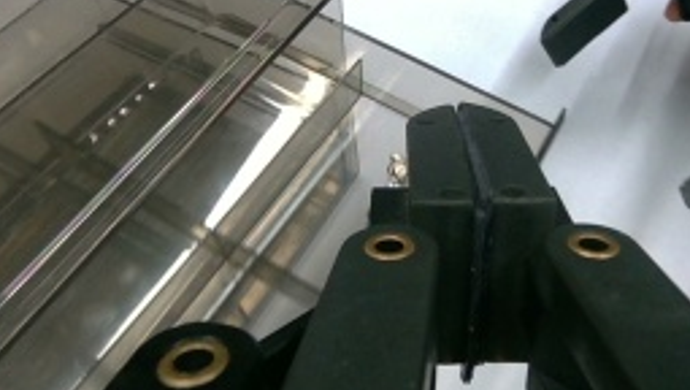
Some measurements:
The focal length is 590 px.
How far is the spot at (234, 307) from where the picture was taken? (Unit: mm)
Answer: 217 millimeters
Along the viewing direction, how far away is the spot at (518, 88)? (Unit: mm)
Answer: 297 millimeters
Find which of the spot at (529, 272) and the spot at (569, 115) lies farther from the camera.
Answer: the spot at (569, 115)
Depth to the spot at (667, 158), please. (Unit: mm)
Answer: 264 millimeters
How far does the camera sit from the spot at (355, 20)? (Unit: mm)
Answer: 336 millimeters
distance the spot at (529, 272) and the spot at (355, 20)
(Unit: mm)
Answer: 277 millimeters
